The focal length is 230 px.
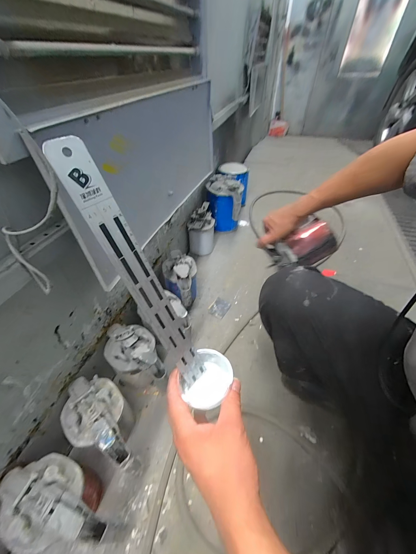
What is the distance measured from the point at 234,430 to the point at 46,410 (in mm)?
396

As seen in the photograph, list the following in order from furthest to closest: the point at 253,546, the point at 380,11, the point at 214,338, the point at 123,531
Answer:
the point at 380,11
the point at 214,338
the point at 123,531
the point at 253,546

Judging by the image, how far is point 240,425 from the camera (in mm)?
233

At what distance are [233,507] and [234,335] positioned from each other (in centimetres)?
52.0

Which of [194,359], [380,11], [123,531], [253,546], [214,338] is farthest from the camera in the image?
[380,11]

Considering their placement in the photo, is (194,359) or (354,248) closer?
(194,359)

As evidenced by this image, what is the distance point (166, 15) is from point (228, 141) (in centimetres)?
78.7

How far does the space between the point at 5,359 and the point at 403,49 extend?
2941 millimetres

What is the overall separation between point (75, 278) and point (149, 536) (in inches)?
19.31

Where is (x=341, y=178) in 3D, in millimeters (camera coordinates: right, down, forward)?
(244, -181, 418)

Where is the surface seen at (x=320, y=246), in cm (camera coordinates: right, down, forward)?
(28.6, -7.7, 58.0)

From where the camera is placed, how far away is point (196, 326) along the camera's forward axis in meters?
0.720

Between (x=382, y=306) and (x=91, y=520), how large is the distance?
562mm

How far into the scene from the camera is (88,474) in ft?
1.519

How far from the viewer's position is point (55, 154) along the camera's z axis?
0.569 feet

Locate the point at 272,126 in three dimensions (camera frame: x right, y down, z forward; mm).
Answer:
(554, -1294, 1956)

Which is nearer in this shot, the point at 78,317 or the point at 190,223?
the point at 78,317

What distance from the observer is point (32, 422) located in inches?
15.85

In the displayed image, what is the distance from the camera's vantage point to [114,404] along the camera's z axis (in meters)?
0.454

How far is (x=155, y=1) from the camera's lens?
0.378 metres

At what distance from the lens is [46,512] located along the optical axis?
331mm

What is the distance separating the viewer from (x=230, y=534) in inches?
7.26

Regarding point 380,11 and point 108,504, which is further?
point 380,11
